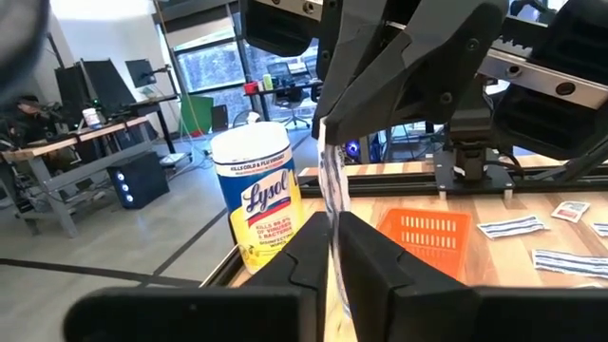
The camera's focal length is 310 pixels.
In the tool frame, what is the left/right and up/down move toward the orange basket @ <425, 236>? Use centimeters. Move the gripper 16.2 centimeters right and 18.2 centimeters down.
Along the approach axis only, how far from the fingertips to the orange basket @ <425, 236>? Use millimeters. Around 293 millimeters forward.
